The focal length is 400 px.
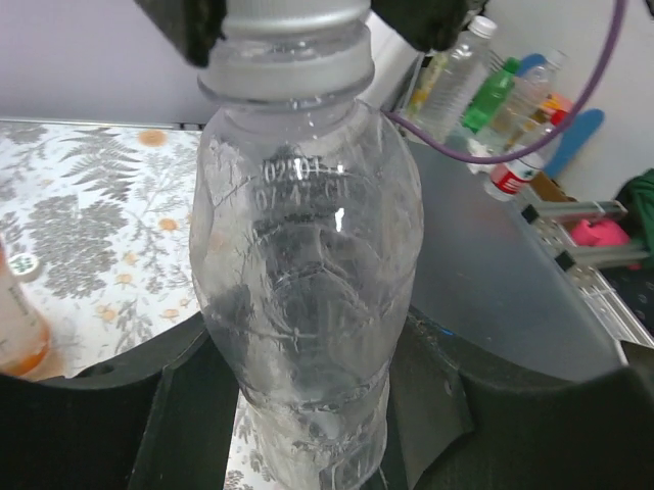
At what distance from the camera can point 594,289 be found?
0.665 m

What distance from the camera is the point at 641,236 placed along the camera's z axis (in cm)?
76.7

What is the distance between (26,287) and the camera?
41.2cm

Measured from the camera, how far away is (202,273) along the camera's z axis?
85mm

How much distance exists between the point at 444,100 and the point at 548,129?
0.185m

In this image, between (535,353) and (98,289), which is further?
(535,353)

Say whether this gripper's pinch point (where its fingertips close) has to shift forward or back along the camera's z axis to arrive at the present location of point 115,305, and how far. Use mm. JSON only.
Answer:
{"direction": "forward", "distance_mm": 277}

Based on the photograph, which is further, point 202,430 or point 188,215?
point 188,215

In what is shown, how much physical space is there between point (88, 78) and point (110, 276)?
33.1cm

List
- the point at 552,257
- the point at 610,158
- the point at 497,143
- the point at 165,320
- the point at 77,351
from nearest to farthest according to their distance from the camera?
the point at 77,351, the point at 165,320, the point at 552,257, the point at 497,143, the point at 610,158

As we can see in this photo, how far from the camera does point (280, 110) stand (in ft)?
0.228

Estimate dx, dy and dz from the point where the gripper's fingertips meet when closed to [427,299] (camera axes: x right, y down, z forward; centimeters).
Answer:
(15.1, 5.2, 40.2)

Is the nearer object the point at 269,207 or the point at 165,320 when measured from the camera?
the point at 269,207

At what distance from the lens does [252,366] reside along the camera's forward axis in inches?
3.52

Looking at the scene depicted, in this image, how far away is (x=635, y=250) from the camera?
2.402 feet

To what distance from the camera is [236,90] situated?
6.8 cm

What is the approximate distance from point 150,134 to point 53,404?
63.8cm

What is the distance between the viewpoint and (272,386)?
93 millimetres

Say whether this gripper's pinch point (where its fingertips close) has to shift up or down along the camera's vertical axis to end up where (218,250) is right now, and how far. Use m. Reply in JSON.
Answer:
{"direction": "up", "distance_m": 0.018}

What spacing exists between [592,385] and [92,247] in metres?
0.512

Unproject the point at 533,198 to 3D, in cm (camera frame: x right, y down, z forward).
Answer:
(40.8, -9.5, 75.5)

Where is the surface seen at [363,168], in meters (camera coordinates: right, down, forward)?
(0.009, -0.016, 0.079)

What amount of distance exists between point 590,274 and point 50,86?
2.979ft

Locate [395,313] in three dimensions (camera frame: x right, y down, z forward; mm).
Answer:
(18, 15, 95)

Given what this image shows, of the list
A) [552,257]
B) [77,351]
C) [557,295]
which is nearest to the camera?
[77,351]

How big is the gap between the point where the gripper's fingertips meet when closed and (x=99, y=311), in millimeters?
356

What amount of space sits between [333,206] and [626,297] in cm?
82.9
